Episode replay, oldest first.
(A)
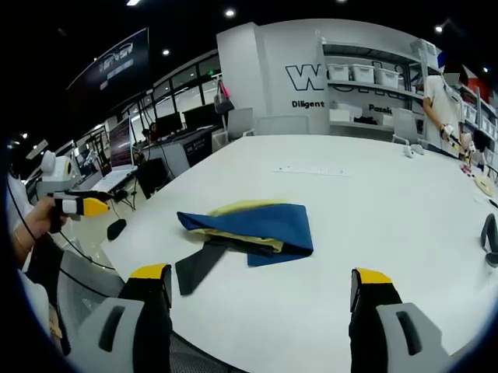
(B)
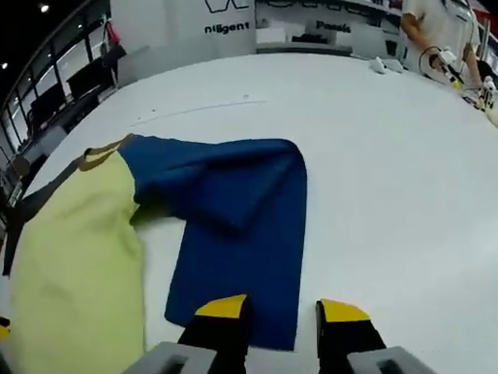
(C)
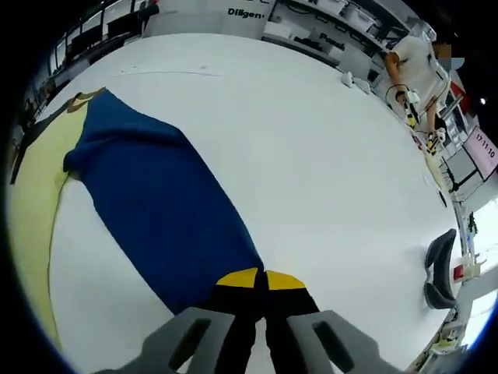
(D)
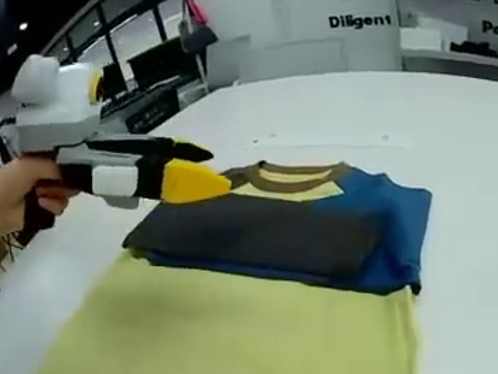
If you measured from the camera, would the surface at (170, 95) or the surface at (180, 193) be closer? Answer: the surface at (180, 193)
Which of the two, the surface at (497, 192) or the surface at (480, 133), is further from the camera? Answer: the surface at (480, 133)
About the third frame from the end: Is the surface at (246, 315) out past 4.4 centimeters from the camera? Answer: yes
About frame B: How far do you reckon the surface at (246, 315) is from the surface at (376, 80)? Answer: approximately 63.8 centimeters
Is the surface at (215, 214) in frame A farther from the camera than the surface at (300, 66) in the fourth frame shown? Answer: no
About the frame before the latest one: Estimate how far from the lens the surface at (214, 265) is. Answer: approximately 11.1 centimeters
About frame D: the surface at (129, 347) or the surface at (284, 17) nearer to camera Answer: the surface at (129, 347)
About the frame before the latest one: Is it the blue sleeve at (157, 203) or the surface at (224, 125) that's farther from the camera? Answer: the surface at (224, 125)
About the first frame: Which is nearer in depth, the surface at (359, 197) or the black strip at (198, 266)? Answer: the black strip at (198, 266)
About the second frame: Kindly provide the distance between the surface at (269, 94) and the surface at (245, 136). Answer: approximately 15.6 centimeters
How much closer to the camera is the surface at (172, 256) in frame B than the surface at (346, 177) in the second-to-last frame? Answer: 5.1 centimeters
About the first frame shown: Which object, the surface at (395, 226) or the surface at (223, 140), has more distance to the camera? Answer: the surface at (223, 140)
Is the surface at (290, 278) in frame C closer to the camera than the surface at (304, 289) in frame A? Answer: yes
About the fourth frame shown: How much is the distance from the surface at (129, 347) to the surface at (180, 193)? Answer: approximately 15.4 centimeters
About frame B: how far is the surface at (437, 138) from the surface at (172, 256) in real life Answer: approximately 40.9 centimeters
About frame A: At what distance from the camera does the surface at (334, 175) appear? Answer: approximately 52.3 centimeters
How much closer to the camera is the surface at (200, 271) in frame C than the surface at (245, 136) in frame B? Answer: 14.7 centimeters
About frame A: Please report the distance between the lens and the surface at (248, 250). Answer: approximately 31.2 centimeters
